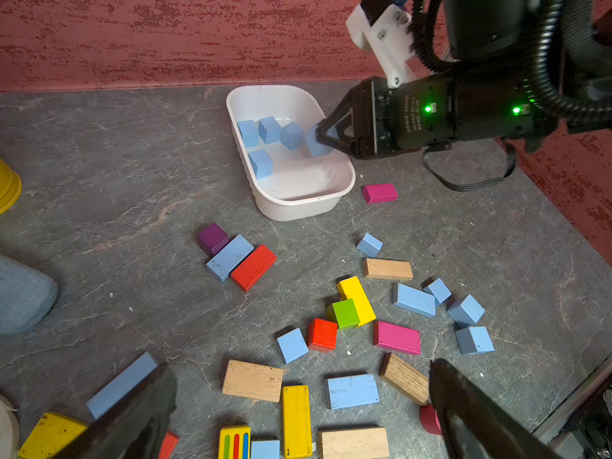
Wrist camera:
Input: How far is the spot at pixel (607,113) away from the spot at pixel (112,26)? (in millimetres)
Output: 603 millimetres
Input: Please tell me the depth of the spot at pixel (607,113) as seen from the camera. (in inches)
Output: 5.9 inches
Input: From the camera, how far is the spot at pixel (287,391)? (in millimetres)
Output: 286 millimetres
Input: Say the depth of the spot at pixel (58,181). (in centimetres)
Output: 35.4 centimetres
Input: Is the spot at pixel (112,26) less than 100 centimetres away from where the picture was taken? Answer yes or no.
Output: yes
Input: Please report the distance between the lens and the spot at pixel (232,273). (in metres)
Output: 0.335 metres
